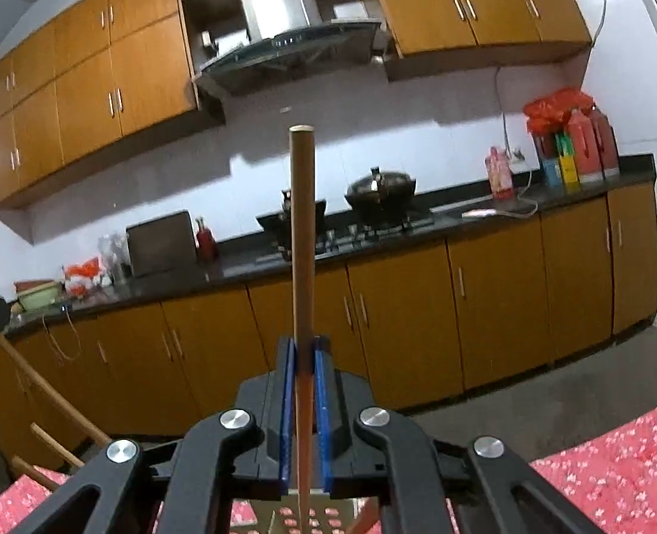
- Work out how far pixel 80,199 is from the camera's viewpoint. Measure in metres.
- 1.901 metres
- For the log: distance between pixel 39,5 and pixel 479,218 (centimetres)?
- 283.4 centimetres
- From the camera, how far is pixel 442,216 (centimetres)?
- 150.1 centimetres
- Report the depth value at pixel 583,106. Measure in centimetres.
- 138.9 centimetres
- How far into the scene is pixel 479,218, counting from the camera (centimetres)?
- 127.9 centimetres
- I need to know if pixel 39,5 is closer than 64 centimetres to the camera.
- no
